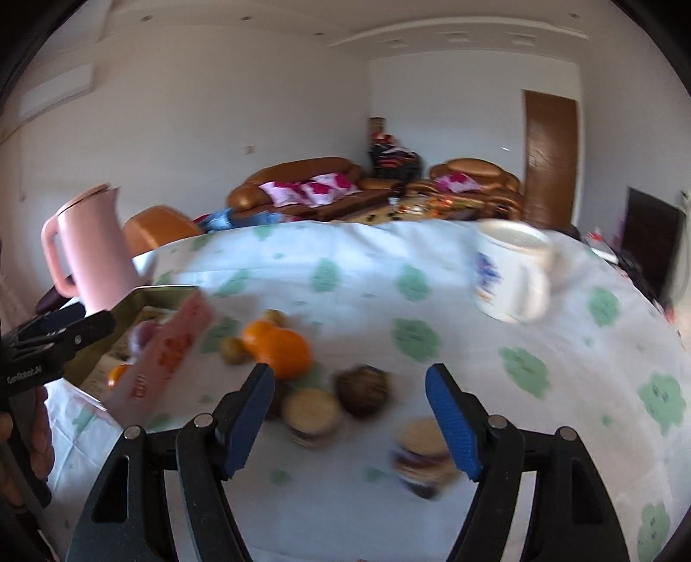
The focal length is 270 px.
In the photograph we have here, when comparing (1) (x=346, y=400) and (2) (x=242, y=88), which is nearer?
(1) (x=346, y=400)

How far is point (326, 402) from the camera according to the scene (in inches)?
6.51

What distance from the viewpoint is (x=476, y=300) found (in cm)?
30.6

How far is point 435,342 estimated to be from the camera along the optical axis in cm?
25.1

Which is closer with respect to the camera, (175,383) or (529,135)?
(175,383)

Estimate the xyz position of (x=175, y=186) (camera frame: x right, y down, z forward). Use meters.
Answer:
(-1.659, -1.073, 1.987)

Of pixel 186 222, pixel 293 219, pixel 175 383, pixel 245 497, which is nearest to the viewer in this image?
pixel 245 497

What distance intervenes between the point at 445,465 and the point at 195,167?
2876mm

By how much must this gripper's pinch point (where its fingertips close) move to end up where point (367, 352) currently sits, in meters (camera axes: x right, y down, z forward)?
(0.017, 0.015, 0.120)

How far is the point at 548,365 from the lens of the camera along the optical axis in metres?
0.20

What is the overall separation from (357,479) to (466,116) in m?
4.44

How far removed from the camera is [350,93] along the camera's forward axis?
10.932ft

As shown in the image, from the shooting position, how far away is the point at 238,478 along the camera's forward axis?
0.14m

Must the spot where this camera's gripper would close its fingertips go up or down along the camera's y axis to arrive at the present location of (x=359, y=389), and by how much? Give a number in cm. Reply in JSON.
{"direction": "down", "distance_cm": 2.9}

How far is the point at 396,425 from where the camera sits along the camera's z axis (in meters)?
0.18

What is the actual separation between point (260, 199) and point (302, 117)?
1.52 m

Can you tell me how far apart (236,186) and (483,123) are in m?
3.55

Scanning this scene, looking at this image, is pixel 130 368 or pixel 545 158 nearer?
pixel 130 368

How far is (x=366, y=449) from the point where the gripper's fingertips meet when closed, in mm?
78

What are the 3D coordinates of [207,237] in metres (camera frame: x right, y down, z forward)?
(-0.266, -0.114, 0.439)

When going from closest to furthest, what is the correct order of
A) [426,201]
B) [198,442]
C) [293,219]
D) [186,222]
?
[198,442] → [186,222] → [293,219] → [426,201]

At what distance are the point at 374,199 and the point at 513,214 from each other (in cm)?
166.5

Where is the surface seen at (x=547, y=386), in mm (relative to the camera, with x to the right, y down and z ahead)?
(180, 80, 180)

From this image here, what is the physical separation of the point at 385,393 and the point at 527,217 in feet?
14.05

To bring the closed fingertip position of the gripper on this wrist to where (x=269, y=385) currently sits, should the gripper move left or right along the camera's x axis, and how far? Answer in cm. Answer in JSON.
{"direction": "left", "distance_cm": 3.3}

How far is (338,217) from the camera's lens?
2.50 m

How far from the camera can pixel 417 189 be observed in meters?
3.18
